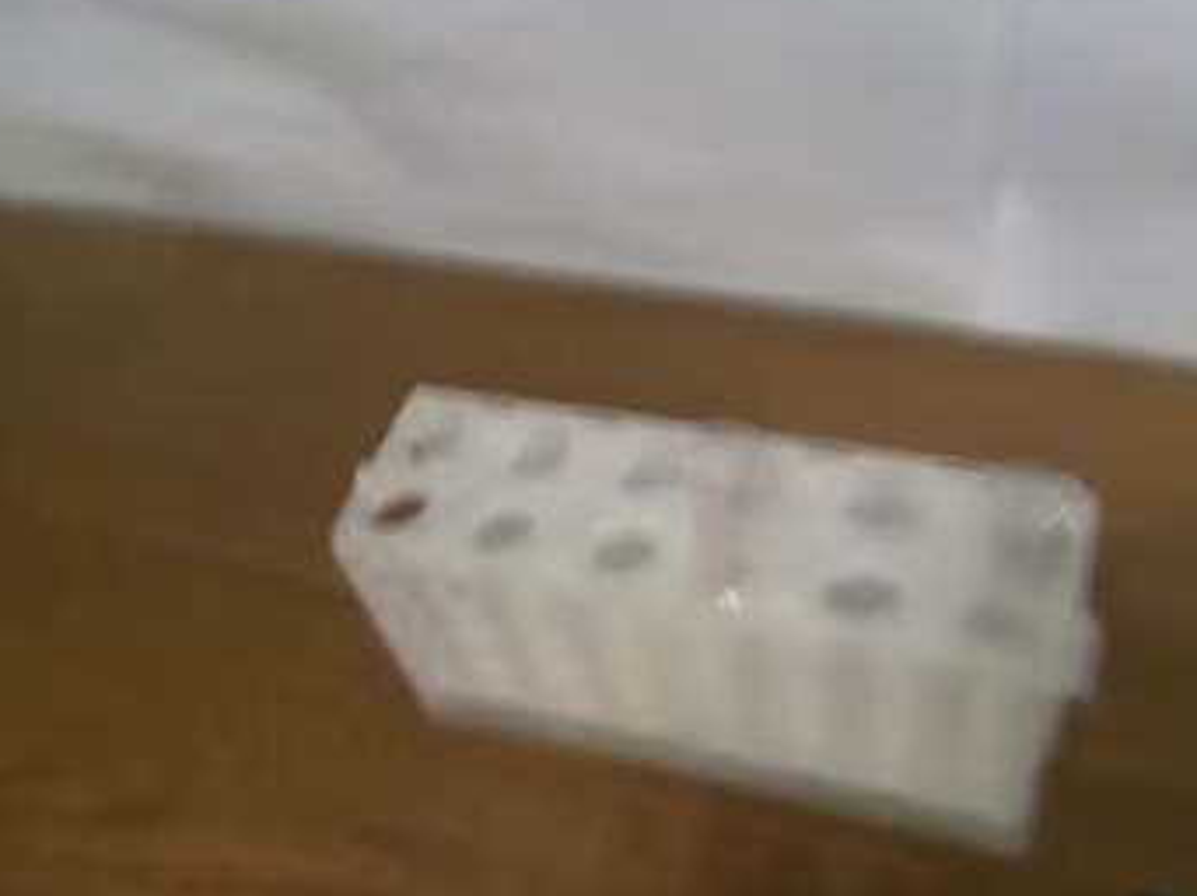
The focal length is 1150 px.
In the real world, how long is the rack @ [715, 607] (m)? 0.188 meters.
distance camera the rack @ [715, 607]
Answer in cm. 26.7 centimeters.
